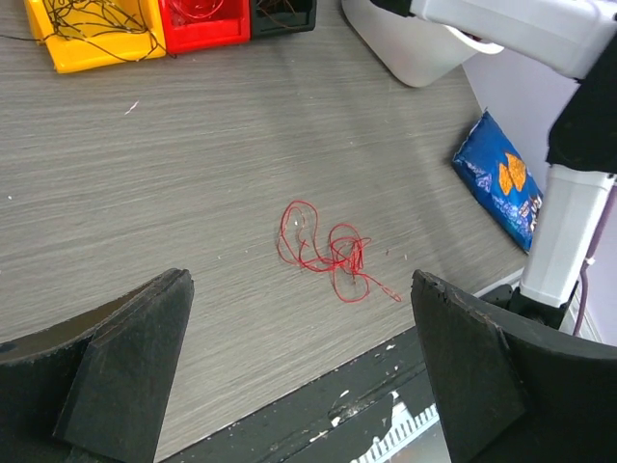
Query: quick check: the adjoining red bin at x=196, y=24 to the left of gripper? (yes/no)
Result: Yes.
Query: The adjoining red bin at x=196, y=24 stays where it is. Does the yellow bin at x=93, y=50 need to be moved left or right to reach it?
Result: right
